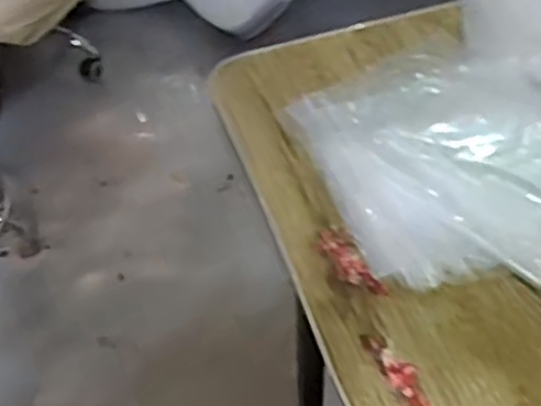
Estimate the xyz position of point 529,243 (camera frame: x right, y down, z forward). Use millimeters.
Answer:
(203, 32, 634)

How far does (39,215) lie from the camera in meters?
1.78

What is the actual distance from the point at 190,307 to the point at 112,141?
2.204 ft

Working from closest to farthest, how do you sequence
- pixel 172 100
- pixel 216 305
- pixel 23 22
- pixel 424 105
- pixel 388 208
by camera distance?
pixel 388 208 → pixel 424 105 → pixel 216 305 → pixel 23 22 → pixel 172 100

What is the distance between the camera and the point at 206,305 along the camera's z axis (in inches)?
58.65

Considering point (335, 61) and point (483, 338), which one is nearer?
point (483, 338)

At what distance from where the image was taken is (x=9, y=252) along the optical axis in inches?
65.39

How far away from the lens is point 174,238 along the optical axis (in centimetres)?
168.9

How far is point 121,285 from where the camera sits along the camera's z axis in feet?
5.09

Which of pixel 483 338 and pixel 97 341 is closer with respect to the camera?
pixel 483 338

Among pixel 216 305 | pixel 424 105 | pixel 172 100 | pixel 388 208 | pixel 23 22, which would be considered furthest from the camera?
pixel 172 100

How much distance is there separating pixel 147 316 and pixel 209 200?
0.32m

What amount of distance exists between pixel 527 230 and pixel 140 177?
1250 millimetres

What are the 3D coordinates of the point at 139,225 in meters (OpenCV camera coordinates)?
(-0.298, 0.050, 1.729)

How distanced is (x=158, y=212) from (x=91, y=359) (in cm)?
36.8

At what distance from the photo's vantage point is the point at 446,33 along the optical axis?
77.5 centimetres

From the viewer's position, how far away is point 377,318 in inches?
23.22

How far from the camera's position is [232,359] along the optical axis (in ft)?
4.78

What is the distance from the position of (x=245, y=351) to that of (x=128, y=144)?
2.478 ft

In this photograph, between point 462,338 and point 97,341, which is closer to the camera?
point 462,338

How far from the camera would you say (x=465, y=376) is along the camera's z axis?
21.57 inches

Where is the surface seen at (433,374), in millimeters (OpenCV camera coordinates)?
(112, 118, 551)

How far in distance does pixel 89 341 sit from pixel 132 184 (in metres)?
0.41
